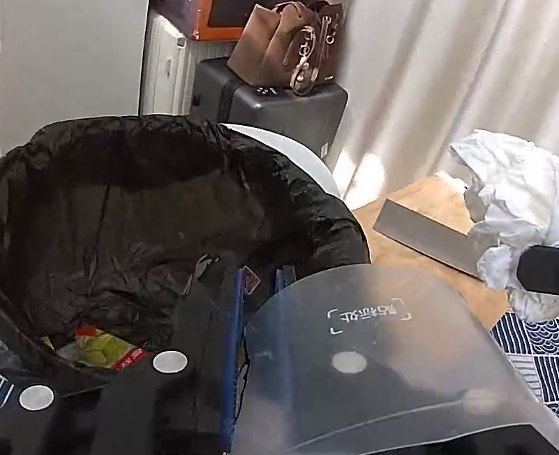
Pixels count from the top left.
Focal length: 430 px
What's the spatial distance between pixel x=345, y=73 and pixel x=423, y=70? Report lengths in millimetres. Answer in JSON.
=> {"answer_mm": 271}
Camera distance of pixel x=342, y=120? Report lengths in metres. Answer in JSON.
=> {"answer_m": 1.303}
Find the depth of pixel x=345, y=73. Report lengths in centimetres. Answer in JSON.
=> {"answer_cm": 122.3}
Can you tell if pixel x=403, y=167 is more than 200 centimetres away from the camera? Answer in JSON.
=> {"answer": false}
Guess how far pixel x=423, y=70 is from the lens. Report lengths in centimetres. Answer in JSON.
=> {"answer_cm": 103.4}
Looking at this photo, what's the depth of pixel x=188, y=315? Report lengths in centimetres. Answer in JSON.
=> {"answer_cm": 10.1}
